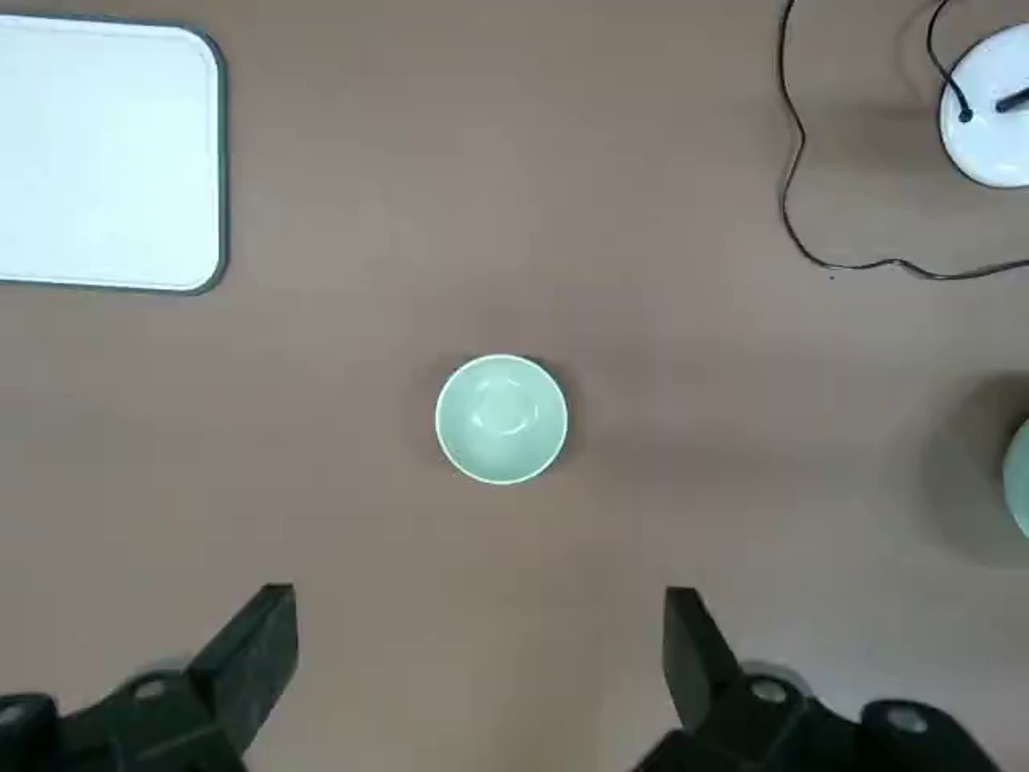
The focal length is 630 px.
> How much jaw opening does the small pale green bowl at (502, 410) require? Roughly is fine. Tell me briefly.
Around 12 centimeters, I'd say.
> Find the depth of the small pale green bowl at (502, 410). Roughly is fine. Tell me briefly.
Depth: 61 centimeters.
